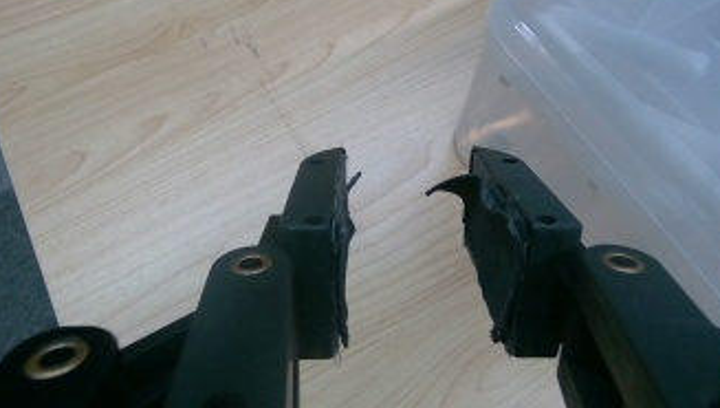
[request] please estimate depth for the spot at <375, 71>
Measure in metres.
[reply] ~0.310 metres
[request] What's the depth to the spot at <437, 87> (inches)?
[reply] ~12.0 inches
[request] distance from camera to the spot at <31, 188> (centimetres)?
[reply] ~27.4 centimetres
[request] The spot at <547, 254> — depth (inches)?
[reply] ~3.2 inches
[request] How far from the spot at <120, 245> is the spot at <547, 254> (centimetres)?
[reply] ~24.3 centimetres
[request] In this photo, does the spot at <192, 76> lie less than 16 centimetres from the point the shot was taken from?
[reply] No
